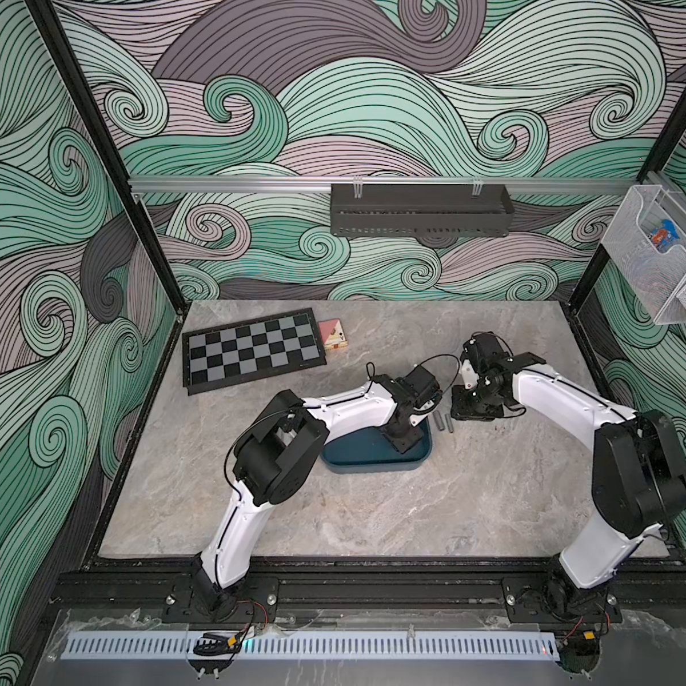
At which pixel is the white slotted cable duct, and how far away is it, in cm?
(487, 643), 70.9 cm
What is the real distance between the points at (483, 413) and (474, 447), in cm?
18.4
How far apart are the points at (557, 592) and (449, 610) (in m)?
0.195
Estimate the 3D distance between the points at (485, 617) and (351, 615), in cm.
23.5
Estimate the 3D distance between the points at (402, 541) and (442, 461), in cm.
19.2
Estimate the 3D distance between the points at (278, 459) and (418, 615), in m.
0.436
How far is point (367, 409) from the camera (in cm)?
63.8
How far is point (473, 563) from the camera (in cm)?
81.8
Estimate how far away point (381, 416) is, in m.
0.675
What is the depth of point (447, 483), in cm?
89.3
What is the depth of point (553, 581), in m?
0.675
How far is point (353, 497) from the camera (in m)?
0.877
